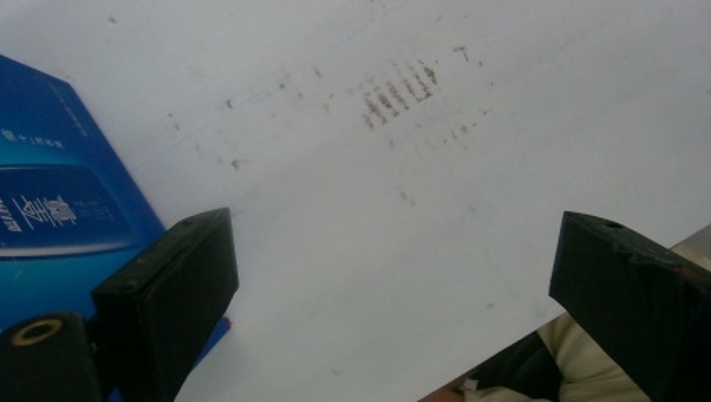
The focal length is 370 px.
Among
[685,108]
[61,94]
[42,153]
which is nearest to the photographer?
[42,153]

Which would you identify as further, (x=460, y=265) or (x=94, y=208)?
(x=460, y=265)

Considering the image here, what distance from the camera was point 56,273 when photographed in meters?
0.185

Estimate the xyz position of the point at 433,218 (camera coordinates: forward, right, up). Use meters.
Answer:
(0.314, 0.067, -0.015)

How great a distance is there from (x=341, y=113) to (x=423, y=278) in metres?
0.159

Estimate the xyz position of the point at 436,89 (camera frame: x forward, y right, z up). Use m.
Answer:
(0.309, 0.069, 0.095)

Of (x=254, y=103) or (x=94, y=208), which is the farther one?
(x=254, y=103)

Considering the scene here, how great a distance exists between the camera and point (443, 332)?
12.54 inches

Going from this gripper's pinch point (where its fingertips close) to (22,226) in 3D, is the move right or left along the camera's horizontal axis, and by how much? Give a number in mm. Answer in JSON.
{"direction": "left", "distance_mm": 177}

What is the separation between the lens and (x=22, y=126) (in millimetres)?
222

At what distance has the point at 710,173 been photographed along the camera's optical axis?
317mm

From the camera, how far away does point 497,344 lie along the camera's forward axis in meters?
0.321

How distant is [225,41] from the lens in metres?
0.304

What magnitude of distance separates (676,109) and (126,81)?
47.2 centimetres

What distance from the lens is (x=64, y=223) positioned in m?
0.207

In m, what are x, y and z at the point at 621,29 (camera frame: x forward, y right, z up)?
(0.310, 0.228, 0.148)

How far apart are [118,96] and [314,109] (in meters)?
0.166

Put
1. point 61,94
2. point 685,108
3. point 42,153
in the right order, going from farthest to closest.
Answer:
point 685,108 → point 61,94 → point 42,153

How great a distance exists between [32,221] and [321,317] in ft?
0.684

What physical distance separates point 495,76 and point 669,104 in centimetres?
15.5

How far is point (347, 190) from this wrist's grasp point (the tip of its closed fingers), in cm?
19.9

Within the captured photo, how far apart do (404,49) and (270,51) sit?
0.371ft

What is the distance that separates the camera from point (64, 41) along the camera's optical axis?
302mm

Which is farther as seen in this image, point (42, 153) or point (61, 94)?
point (61, 94)

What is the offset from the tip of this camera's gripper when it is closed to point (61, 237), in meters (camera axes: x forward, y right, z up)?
(0.086, -0.173, -0.012)

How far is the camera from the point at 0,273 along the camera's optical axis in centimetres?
16.0

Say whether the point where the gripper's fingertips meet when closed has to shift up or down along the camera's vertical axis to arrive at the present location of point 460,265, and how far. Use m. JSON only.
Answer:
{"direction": "down", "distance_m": 0.048}
